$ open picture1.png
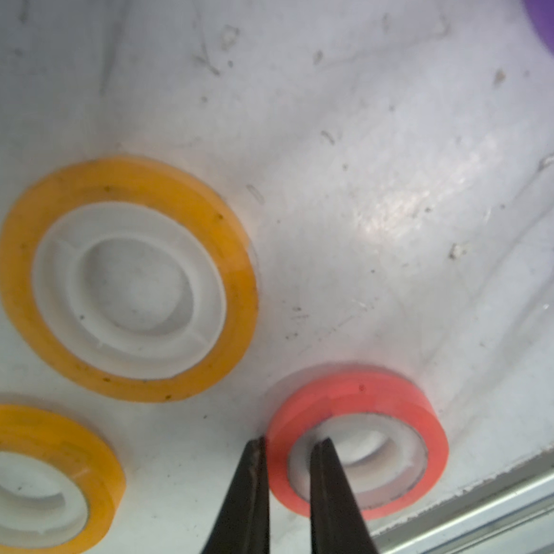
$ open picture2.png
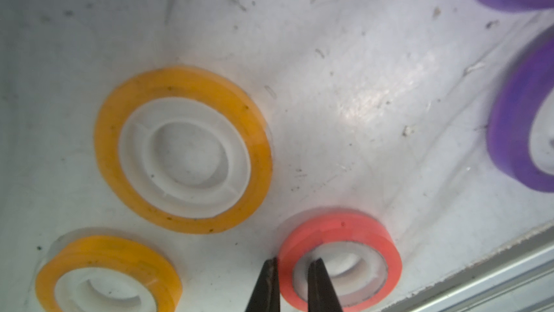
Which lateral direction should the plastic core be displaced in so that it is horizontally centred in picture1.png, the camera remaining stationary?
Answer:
Right
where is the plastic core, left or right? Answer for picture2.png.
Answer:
Left
